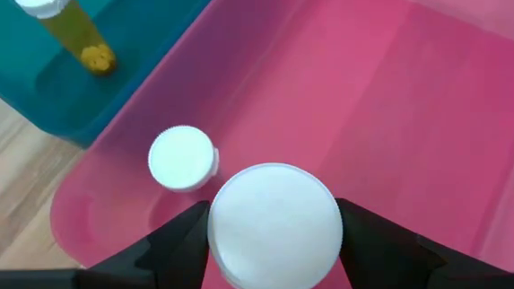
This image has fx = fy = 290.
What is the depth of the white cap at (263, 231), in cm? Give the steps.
True span ≈ 4.3 cm
Edges: (208, 231), (342, 231)
Apparent span = 342 − 208 = 134 px
Distance from the camera = focal length × true span / apparent span = 290 × 4.3 / 134 = 9.3 cm
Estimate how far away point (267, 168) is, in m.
0.101
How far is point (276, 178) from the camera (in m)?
0.099
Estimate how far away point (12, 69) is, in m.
0.189
